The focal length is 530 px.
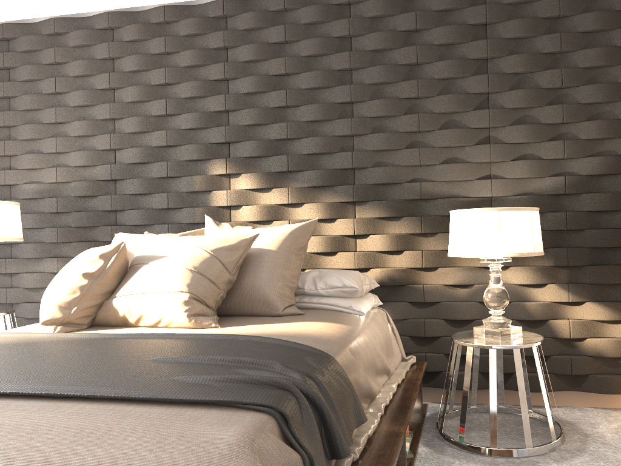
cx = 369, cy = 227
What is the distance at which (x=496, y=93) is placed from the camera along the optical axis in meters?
3.06

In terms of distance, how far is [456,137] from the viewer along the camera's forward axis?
3054 mm

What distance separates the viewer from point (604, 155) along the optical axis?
2948 mm

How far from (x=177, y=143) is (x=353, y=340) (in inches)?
75.6

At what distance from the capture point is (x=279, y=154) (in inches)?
129

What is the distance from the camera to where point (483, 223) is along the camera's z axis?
8.05 ft

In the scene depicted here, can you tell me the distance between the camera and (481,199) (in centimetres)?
306

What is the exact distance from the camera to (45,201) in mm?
3558

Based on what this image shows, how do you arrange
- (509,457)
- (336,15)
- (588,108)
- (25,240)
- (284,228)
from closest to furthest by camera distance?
(509,457), (284,228), (588,108), (336,15), (25,240)

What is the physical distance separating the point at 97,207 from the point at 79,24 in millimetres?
1227

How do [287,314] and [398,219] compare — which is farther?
[398,219]

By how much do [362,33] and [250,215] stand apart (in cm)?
129

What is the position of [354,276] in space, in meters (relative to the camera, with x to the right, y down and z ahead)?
(-0.08, 0.26, 2.83)

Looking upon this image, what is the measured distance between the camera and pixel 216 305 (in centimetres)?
235

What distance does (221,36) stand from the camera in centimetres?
333

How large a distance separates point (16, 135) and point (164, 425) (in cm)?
327

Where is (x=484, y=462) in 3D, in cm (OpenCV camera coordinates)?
(50, 101, 230)

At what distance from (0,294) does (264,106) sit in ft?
7.25

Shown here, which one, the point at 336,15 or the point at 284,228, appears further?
the point at 336,15

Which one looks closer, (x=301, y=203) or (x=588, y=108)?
(x=588, y=108)

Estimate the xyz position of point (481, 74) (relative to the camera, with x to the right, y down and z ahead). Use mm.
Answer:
(640, -871, 3043)

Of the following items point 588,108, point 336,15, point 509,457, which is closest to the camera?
point 509,457

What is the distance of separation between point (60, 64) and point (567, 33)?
3231 millimetres
